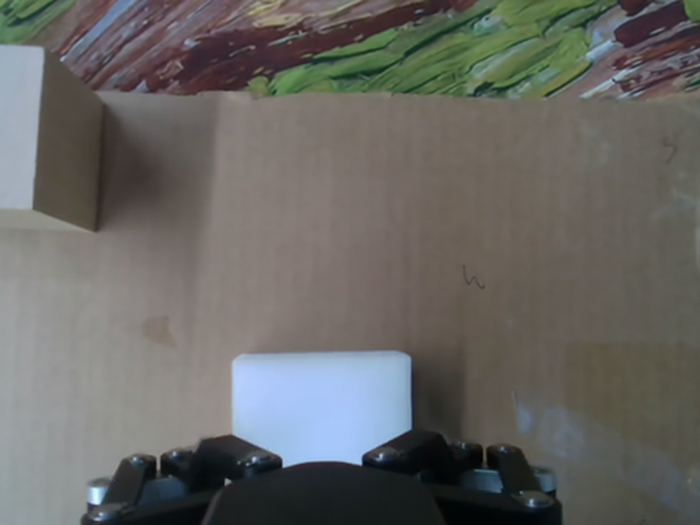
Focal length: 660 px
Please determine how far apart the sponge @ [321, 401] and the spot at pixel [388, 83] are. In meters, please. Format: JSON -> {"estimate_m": 0.142}
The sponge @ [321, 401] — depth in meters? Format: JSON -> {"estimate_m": 0.247}
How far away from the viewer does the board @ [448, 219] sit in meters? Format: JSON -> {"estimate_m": 0.288}
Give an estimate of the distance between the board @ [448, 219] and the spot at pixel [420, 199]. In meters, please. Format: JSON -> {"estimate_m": 0.015}
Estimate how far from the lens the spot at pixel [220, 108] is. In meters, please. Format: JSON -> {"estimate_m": 0.289}
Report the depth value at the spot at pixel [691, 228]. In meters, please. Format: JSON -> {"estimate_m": 0.291}
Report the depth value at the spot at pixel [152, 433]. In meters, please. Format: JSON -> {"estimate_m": 0.279}
